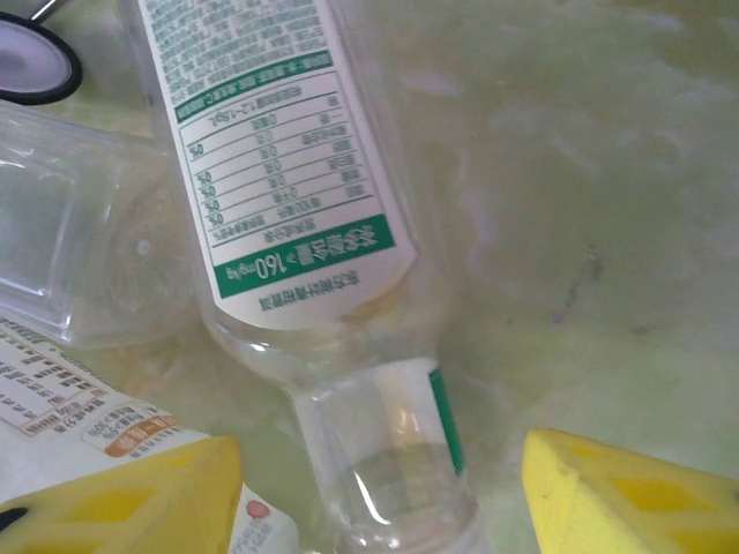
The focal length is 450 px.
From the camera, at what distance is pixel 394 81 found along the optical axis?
0.500ft

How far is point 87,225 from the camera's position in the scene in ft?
0.582

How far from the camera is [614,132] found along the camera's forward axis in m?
0.139

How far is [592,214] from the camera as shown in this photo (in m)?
0.140

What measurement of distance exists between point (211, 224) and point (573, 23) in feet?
0.420

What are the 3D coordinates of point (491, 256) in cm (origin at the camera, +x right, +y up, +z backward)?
(3.9, 0.7, -14.6)

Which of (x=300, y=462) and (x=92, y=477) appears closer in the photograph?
(x=92, y=477)

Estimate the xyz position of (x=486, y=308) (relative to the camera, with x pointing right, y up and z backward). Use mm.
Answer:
(37, -10, -146)

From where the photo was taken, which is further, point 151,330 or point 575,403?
point 151,330

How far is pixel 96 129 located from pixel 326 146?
0.135m

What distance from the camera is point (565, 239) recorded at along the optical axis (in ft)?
0.464

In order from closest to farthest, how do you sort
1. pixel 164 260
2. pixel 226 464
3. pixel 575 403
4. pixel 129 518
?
pixel 129 518 < pixel 226 464 < pixel 575 403 < pixel 164 260

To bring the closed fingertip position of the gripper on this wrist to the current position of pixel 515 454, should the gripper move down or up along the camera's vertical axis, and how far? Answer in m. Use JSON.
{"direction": "down", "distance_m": 0.021}

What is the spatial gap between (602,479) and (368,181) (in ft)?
0.220

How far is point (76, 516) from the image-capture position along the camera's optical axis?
6.5 centimetres

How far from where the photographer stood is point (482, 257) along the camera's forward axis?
14.7 centimetres

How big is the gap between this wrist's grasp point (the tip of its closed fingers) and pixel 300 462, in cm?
7.7

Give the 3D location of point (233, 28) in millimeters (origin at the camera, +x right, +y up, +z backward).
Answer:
(-29, 52, -92)

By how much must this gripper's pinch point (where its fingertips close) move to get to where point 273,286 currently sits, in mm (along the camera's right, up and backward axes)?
(-22, 35, 0)

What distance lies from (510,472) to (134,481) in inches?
4.52

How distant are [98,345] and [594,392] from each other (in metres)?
0.182

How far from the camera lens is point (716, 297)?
0.133 m

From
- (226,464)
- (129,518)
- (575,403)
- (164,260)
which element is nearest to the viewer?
(129,518)

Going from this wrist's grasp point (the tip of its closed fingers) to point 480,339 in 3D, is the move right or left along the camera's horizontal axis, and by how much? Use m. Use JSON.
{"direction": "right", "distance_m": 0.034}

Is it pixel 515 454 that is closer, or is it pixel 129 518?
pixel 129 518

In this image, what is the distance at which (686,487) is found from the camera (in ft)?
0.218

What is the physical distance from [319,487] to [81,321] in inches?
4.53
